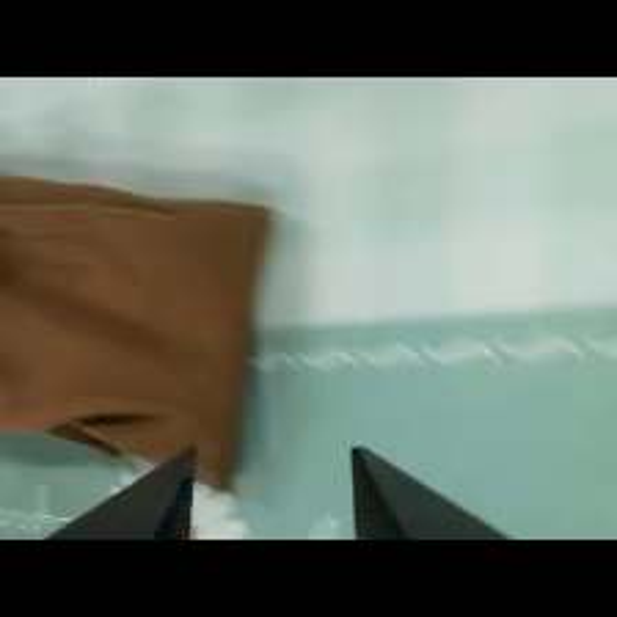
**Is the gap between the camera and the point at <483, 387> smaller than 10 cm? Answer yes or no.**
No

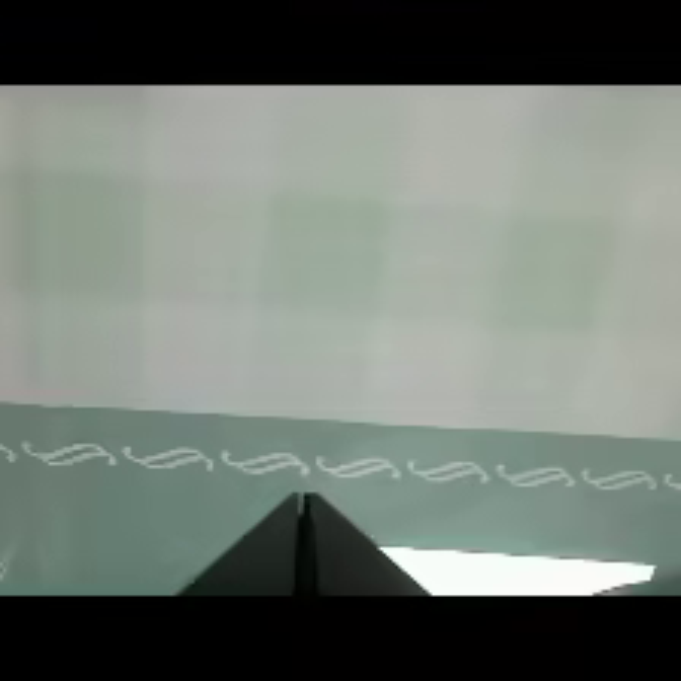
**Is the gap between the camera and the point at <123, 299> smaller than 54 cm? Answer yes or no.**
Yes

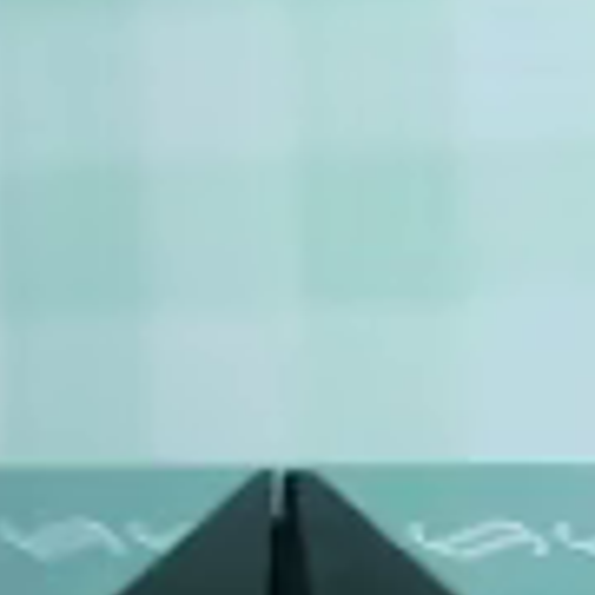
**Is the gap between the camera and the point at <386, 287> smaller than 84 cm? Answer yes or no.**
Yes

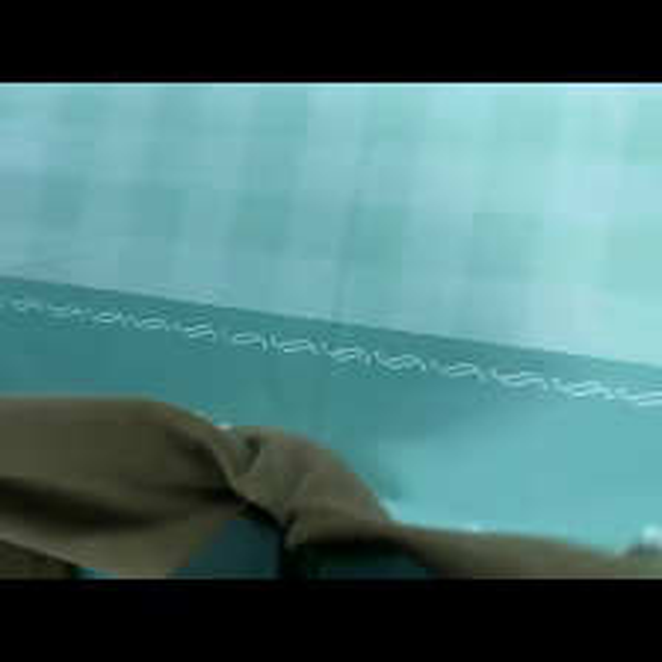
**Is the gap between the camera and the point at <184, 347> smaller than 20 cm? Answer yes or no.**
No

